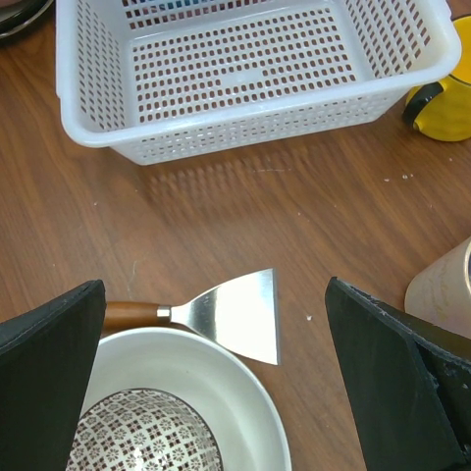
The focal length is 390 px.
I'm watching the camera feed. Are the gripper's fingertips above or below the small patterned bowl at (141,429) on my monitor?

above

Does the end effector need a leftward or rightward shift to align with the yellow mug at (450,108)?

right

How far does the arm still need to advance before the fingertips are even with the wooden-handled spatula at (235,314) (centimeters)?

9.7

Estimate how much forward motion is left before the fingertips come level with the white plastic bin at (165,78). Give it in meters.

0.366

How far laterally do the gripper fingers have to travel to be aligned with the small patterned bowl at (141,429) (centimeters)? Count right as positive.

-5.3

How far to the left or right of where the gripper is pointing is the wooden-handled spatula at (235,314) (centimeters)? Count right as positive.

1.7

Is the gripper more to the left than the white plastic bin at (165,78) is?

no

